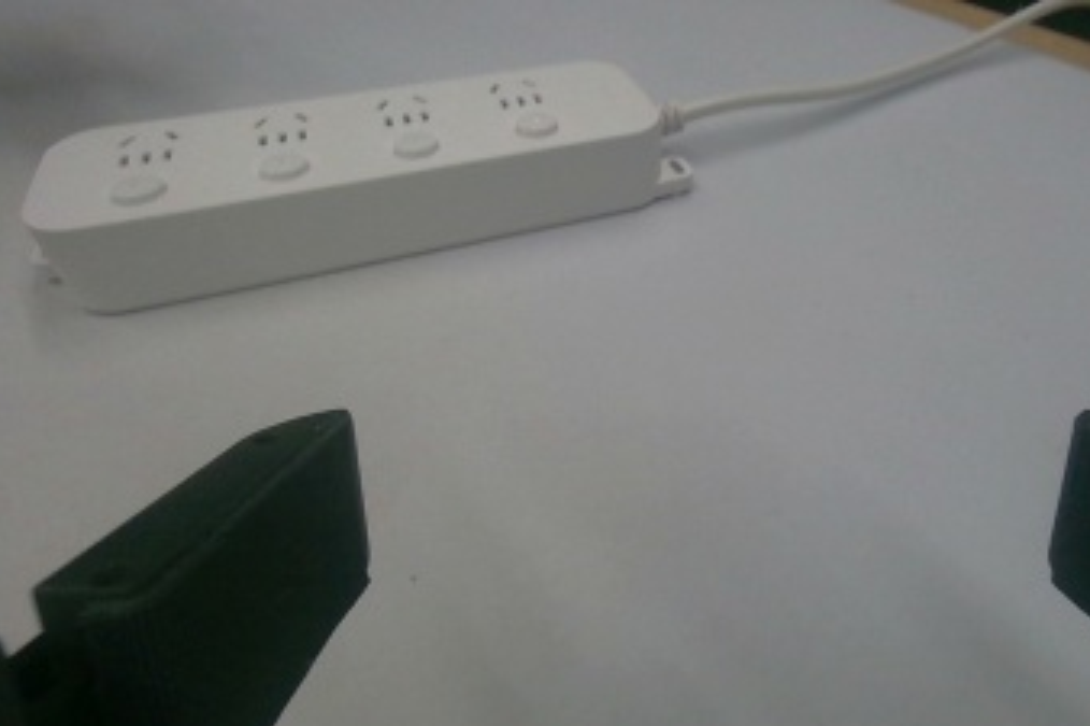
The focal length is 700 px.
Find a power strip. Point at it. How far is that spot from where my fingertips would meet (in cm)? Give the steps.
Where the fingertips would meet: pixel (683, 427), depth: about 11.2 cm
Power strip: pixel (185, 208), depth: about 20.8 cm
Forward = object depth - fingertip depth = 20.8 - 11.2 = 9.6 cm
Right of the fingertips: about -14.1 cm
Down from the fingertips: about -6.0 cm
Total distance = sqrt(forward^2 + right^2 + down^2) = sqrt(9.6^2 + (-14.1)^2 + (-6.0)^2) = 18.1 cm
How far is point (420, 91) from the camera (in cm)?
26.6
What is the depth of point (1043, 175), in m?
0.290
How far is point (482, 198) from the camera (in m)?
0.240
